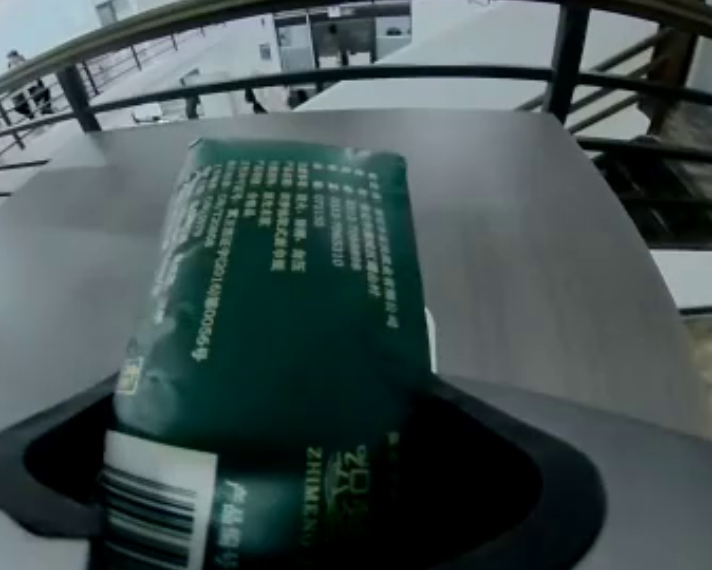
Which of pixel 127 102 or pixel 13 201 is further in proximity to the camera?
pixel 127 102

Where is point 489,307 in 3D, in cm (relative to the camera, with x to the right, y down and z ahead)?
(13.1, 2.4, 32.2)

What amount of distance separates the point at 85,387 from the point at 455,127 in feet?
2.222

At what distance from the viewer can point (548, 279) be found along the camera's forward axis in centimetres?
33.8

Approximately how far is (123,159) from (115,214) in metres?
0.235

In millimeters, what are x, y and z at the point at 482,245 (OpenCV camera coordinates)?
(147, -41, 371)

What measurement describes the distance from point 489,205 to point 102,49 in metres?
1.057

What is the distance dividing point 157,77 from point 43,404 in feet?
19.571

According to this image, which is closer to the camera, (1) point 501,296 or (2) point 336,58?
(1) point 501,296

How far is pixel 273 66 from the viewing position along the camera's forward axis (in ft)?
21.793

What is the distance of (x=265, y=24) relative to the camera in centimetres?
580.3

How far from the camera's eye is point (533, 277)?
34.1 cm

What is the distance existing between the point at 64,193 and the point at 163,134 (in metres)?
0.282

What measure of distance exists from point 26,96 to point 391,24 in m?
7.920

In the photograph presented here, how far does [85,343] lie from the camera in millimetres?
284

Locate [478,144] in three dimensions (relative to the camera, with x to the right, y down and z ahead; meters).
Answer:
(0.216, -0.227, 0.513)

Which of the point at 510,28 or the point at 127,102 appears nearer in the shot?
the point at 127,102

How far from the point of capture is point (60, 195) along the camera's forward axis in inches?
18.78

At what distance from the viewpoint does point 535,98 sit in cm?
190.8

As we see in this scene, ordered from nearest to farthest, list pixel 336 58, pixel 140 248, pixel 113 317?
pixel 113 317 < pixel 140 248 < pixel 336 58

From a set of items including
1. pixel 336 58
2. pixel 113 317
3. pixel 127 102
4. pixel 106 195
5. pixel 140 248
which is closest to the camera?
pixel 113 317

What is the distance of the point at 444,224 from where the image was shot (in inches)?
15.57

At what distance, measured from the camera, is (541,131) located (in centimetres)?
53.7
